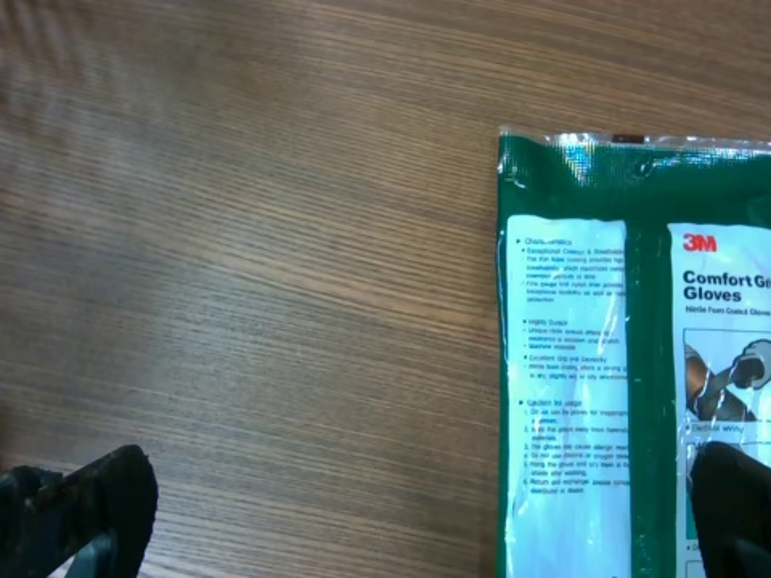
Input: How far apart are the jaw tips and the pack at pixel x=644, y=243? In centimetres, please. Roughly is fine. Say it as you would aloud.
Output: Eighteen centimetres.
